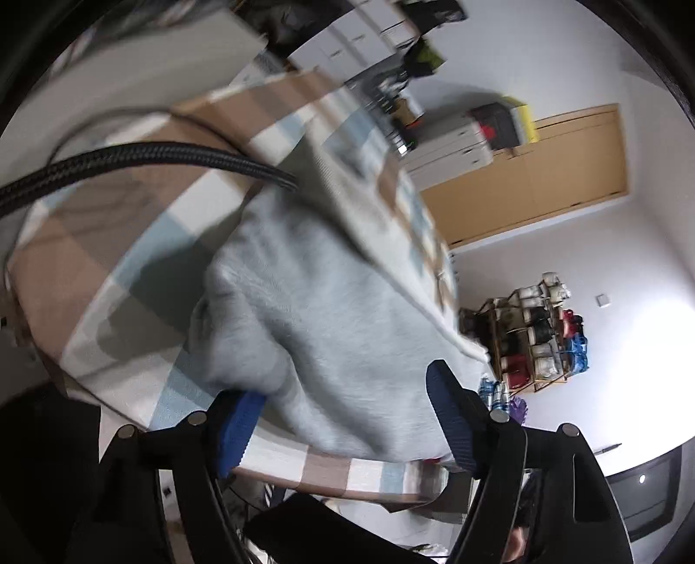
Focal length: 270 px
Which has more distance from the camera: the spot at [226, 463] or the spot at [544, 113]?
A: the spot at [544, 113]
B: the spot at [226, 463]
A
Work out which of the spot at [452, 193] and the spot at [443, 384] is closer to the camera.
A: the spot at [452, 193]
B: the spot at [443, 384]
B
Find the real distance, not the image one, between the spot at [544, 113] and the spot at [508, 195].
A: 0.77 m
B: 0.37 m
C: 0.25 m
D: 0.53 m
A
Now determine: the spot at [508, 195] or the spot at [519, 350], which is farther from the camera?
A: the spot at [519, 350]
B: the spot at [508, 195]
B
